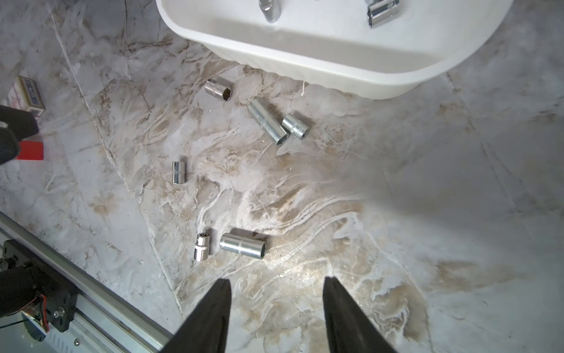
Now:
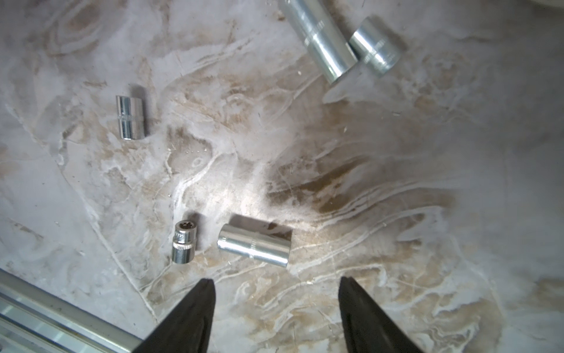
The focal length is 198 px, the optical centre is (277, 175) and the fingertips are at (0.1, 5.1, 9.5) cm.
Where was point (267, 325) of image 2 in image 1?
[256, 315]
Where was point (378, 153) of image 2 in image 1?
[311, 181]
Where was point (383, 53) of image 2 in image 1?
[297, 127]
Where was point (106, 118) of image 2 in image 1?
[166, 174]
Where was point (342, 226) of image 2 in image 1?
[297, 230]
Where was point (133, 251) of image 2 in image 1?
[172, 258]
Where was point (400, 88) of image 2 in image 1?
[316, 144]
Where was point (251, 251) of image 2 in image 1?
[239, 248]
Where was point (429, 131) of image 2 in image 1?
[337, 165]
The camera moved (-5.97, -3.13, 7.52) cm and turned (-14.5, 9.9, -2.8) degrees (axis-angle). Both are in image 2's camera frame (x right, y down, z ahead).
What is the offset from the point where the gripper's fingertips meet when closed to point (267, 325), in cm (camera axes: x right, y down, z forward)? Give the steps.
Match in image 1: (256, 315)
Lens distortion: small
Corrected for the turn = (256, 315) rotated by (14.5, -9.9, 2.8) degrees = (220, 251)
Disparity in y = 251 - 325 = -74 px
Pixels from centre = 251 - 175 = 76 px
Depth = (focal length × move down - pixels from centre × move ahead) / disparity = (198 × (-3.13) - 76 × 7.52) / (-74) = (-619.74 - 571.52) / (-74) = -1191.26 / (-74) = 16.1 cm
Right of the camera ≈ -0.9 cm
Down from the camera ≈ 11.4 cm
From the fingertips = (right, down, depth) - fingertips = (-0.9, 11.4, 16.1) - (0.1, 5.1, 9.5) = (-1.0, 6.3, 6.6) cm
Between the fingers? no
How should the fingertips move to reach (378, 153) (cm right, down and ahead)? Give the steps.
Match in image 1: (311, 181)
Lens distortion: small
Corrected for the turn = (311, 181) rotated by (14.5, -9.9, 2.8) degrees = (278, 131)
Disparity in x = 278 - 378 = -100 px
Pixels from centre = 278 - 277 = 1 px
Depth = (focal length × move right - pixels from centre × move ahead) / disparity = (198 × (-5.97) - 1 × 7.52) / (-100) = (-1182.06 - 7.52) / (-100) = -1189.58 / (-100) = 11.9 cm
Right of the camera = (x - centre x) × depth / focal length = (378 - 277) × 11.9 / 198 = 6.1 cm
Down from the camera = (y - centre y) × depth / focal length = (153 - 175) × 11.9 / 198 = -1.3 cm
From the fingertips = (right, down, depth) - fingertips = (6.1, -1.3, 11.9) - (0.1, 5.1, 9.5) = (6.0, -6.4, 2.4) cm
Between the fingers? no
